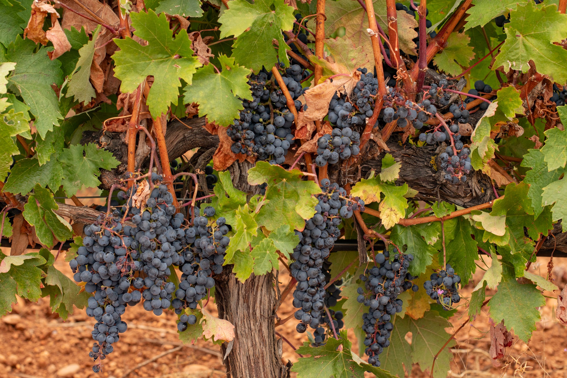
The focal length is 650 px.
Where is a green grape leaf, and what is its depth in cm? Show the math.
Location: (155, 59)
Edge pixels: (144, 12), (165, 112)
Span in the image = sqrt((165 - 144)^2 + (112 - 12)^2) = 102 px
True span ≈ 13.3 cm
Distance from the camera = focal length * true span / span in the image = 650 * 13.3 / 102 = 84.8 cm
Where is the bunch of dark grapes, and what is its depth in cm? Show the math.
Location: (129, 261)
Edge pixels: (93, 370), (160, 176)
Span in the image = sqrt((160 - 93)^2 + (370 - 176)^2) = 205 px
True span ≈ 27.4 cm
Distance from the camera = focal length * true span / span in the image = 650 * 27.4 / 205 = 86.9 cm
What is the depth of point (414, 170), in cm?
98.7
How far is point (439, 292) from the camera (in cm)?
94.2
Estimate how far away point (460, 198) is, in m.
0.99
